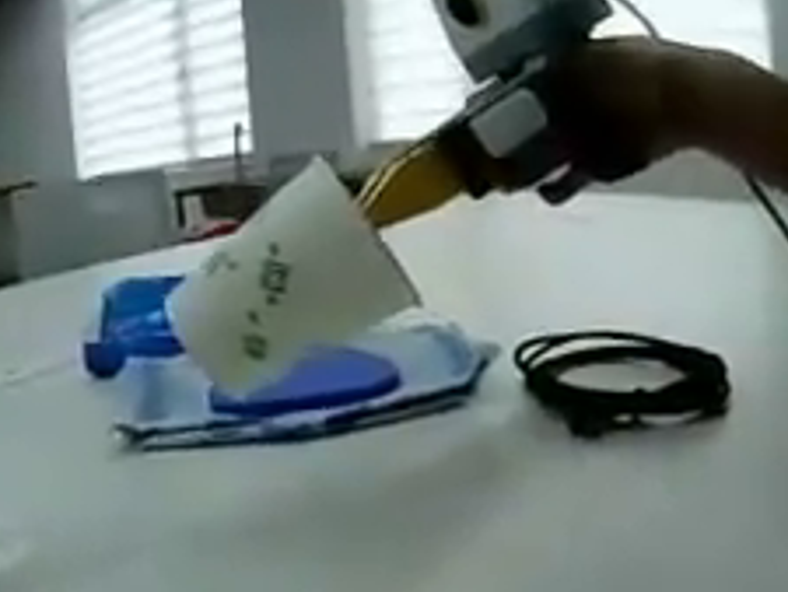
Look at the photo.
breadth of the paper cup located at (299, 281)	5.3 cm
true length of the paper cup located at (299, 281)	8.3 cm
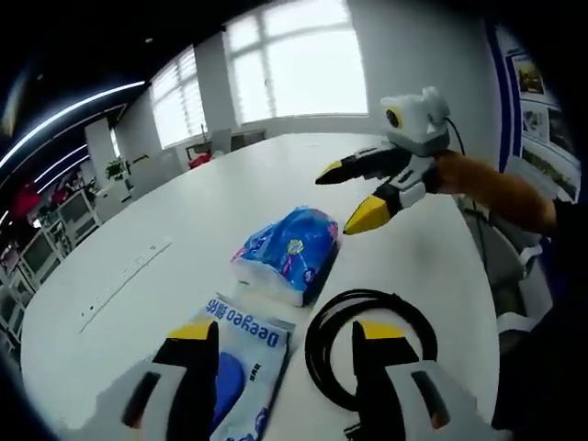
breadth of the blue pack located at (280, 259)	8.9 cm
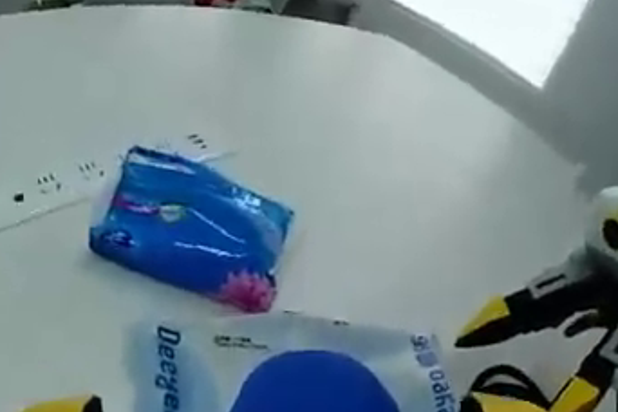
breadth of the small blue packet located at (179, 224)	8.4 cm
